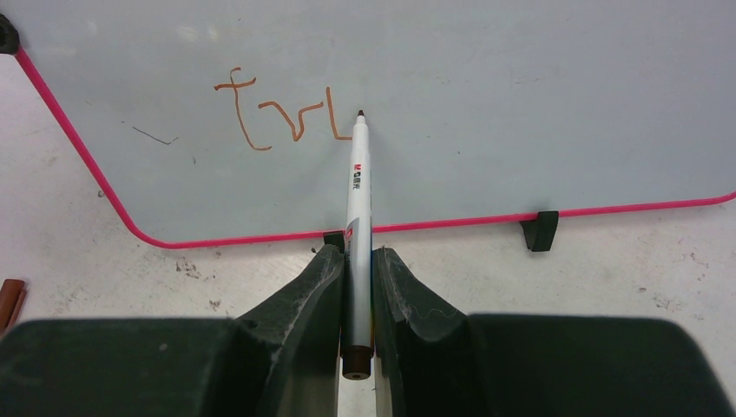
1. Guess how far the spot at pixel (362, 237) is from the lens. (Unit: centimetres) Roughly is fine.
14 centimetres
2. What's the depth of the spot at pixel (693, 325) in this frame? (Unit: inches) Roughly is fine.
10 inches
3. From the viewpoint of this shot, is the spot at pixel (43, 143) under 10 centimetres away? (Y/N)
N
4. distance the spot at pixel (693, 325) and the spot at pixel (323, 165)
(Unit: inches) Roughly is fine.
11 inches
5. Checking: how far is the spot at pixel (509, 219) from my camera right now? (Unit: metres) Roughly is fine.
0.26 metres
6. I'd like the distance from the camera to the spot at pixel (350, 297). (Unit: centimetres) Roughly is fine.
12 centimetres
